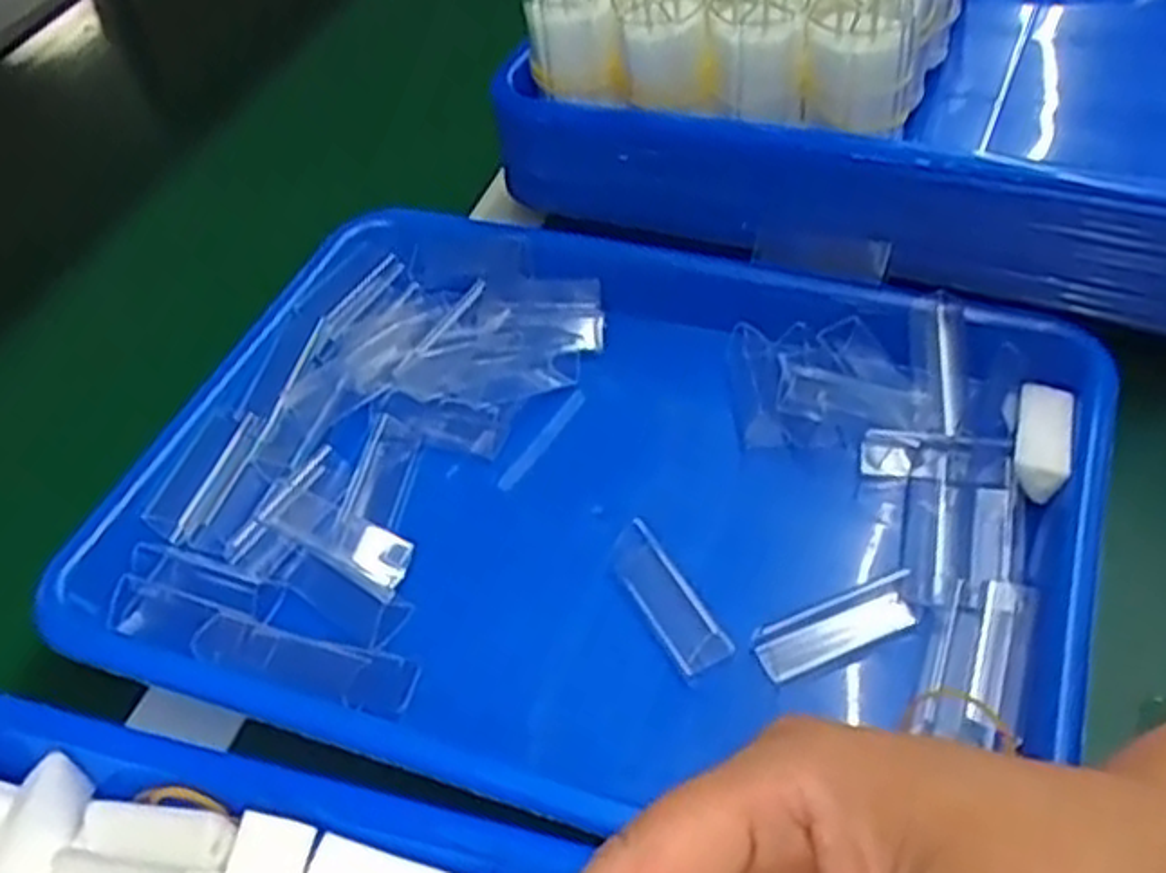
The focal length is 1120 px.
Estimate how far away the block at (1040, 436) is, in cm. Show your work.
Edges: (1047, 385), (1040, 504)
Real size ≈ 4.4 cm
Size in the image = √((1047 − 1040)² + (504 − 385)²) = 119 px
Depth = focal length × real size / size in the image = 1120 × 4.4 / 119 = 41.4 cm
